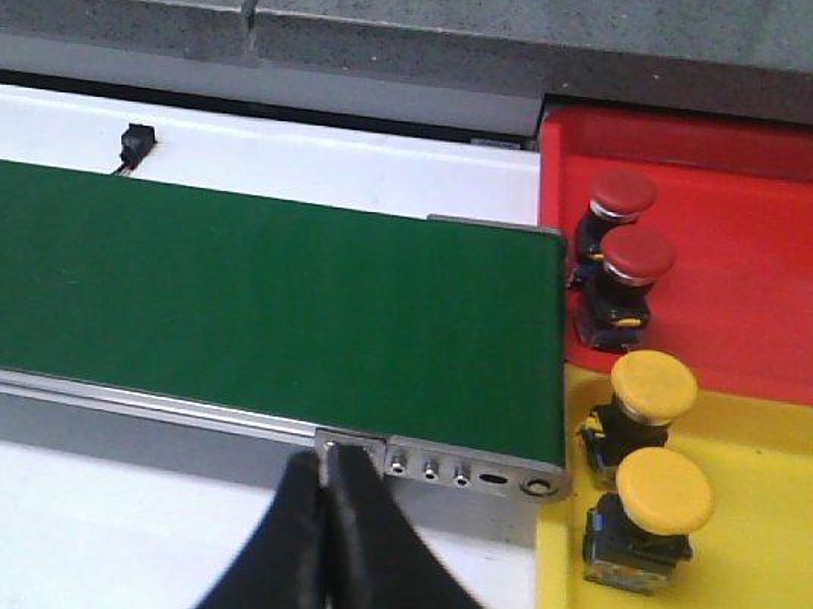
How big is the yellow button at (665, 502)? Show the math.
Actual size ≈ 3.6 cm
Edge pixels: (665, 449), (665, 534)
Size in pixels = 534 - 449 = 85 px
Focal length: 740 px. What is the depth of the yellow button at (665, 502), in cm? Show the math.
Distance from the camera = focal length * actual size / size in pixels = 740 * 3.6 / 85 = 31.3 cm
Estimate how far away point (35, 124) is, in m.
0.61
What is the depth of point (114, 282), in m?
0.40
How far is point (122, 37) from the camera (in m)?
0.58
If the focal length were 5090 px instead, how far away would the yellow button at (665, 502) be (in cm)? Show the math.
Distance from the camera = focal length * actual size / size in pixels = 5090 * 3.6 / 85 = 215.6 cm
